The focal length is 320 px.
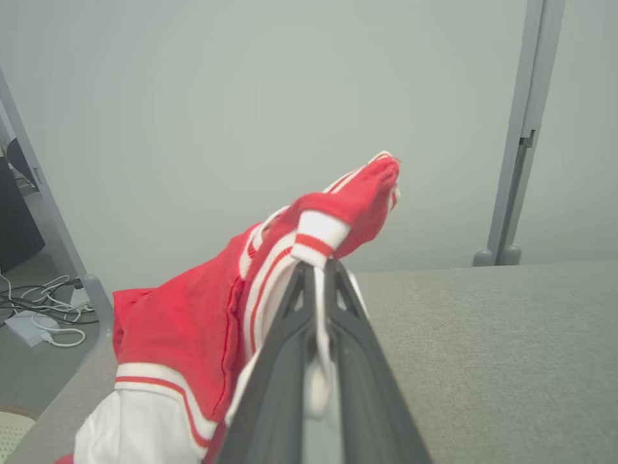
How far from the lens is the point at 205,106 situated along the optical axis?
630 millimetres

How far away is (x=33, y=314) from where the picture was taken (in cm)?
109.4

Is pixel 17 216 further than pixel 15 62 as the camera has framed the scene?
Yes

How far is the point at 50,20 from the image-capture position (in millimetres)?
576

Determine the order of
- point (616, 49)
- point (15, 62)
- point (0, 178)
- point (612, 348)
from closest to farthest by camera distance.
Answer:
point (612, 348) < point (616, 49) < point (15, 62) < point (0, 178)

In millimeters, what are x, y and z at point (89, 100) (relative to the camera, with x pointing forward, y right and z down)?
(632, -424, -255)

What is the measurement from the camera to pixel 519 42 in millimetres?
552

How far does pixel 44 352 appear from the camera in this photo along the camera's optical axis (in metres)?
0.949

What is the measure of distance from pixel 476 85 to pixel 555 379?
1.771 feet

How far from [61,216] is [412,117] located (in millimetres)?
802

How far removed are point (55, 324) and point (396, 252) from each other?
44.05 inches

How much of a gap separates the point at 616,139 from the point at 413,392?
73.6 cm

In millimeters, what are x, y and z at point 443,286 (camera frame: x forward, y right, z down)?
(400, 175, 71)

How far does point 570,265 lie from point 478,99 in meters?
0.355

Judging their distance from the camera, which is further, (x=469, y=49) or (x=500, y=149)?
(x=500, y=149)

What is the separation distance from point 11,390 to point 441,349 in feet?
3.644

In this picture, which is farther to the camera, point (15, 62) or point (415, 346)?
point (15, 62)

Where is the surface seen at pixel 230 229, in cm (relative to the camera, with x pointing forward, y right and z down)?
(73.2, -17.9, -0.4)

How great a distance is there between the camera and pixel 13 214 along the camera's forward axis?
1.531 metres

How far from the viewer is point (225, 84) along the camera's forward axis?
0.612 metres

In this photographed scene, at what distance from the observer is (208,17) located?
1.860 ft

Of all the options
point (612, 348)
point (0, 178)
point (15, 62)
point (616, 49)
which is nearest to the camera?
point (612, 348)

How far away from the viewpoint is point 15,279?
4.638 feet
